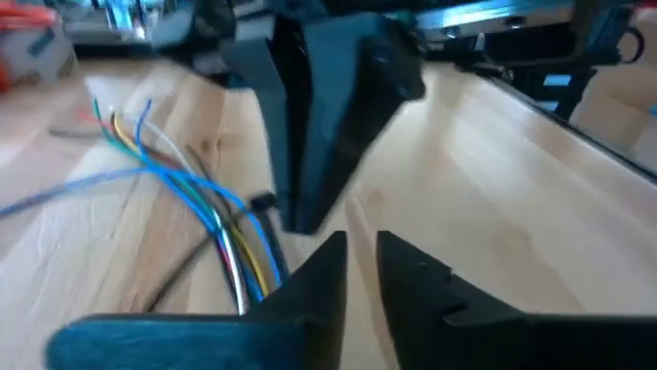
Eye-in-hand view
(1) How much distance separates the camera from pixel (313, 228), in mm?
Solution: about 132 millimetres
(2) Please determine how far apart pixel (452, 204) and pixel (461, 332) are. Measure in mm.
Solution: about 168 millimetres
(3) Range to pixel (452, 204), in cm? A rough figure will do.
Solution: about 21 centimetres
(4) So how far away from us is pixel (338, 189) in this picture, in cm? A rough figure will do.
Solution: about 13 centimetres
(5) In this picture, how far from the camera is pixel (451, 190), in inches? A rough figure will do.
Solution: about 9 inches
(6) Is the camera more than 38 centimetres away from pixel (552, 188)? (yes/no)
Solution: no
